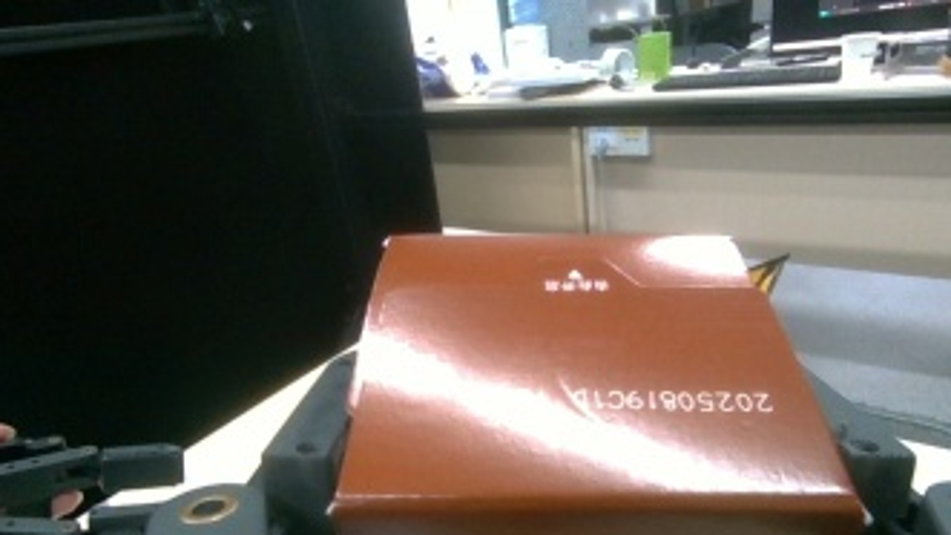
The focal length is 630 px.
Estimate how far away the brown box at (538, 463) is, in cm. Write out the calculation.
Physical size ≈ 5.3 cm
Endpoints: (346, 463), (840, 463)
Size in pixels = 840 - 346 = 494 px
Depth = focal length · physical size / size in pixels = 630 · 5.3 / 494 = 6.8 cm
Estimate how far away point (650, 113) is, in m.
1.088
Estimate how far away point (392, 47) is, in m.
1.373
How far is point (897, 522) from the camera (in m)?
0.073
